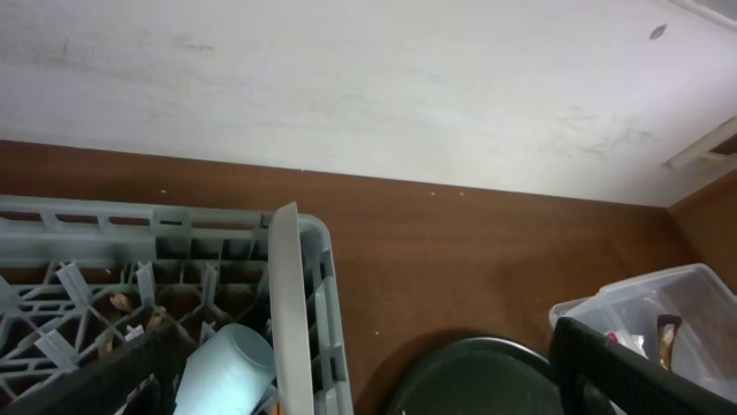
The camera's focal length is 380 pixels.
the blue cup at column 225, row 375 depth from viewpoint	10.7 inches
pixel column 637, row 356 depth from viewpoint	2.8 inches
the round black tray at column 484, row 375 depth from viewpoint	18.8 inches
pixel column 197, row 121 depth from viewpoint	18.1 inches
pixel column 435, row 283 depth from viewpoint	21.3 inches
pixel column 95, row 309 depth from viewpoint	14.0 inches
